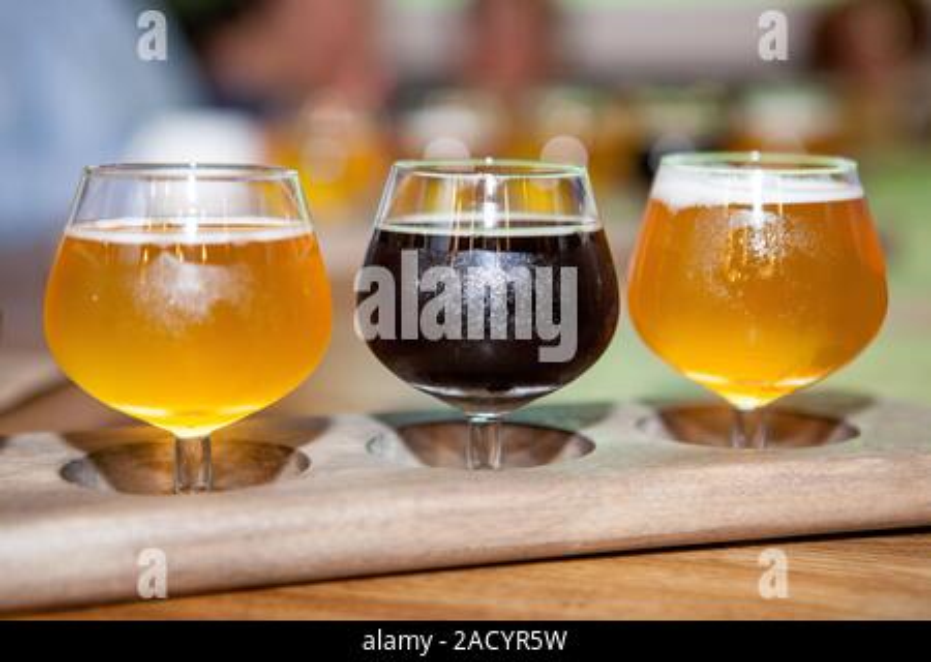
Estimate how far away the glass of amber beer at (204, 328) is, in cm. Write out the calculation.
Endpoints: (185, 163), (185, 491)
Physical span ≈ 7.8 cm
Apparent span = 491 - 163 = 328 px
Focal length ≈ 1430 px
Depth = focal length * physical span / apparent span = 1430 * 7.8 / 328 = 34.0 cm
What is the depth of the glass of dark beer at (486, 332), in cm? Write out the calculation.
Endpoints: (486, 158), (486, 469)
Physical span ≈ 7.8 cm
Apparent span = 469 - 158 = 311 px
Depth = focal length * physical span / apparent span = 1430 * 7.8 / 311 = 35.9 cm
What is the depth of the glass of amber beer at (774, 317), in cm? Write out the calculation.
Endpoints: (756, 150), (756, 448)
Physical span ≈ 8.0 cm
Apparent span = 448 - 150 = 298 px
Depth = focal length * physical span / apparent span = 1430 * 8.0 / 298 = 38.4 cm
